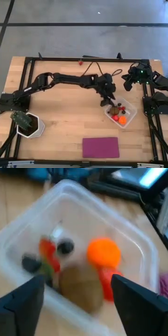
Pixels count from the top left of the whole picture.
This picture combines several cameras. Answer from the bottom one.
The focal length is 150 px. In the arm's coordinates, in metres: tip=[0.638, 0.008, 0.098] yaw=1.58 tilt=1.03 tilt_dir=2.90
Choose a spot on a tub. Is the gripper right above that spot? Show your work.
Tub: pixel (5, 242)
Spot straight below the gripper: (58, 297)
Error right in the image ~ -0.055 m
Error up in the image ~ 0.036 m
Image right, in the arm's axes = (cos(yaw), sin(yaw)) = (cos(1.58), sin(1.58)) = (-0.009, 1.000)
Image up, in the arm's axes = (-sin(yaw), cos(yaw)) = (-1.000, -0.009)
Move = error right * image right + error up * image up = -0.055 * (-0.009, 1.000) + 0.036 * (-1.000, -0.009) = (-0.036, -0.055) m
New position = tip + move = (0.638, 0.008) + (-0.036, -0.055) = (0.602, -0.047) m
Distance to move = sqrt((-0.036)**2 + (-0.055)**2) = 0.066 m
Lined up (within 0.02 m)? 0.066 >= 0.02, so no
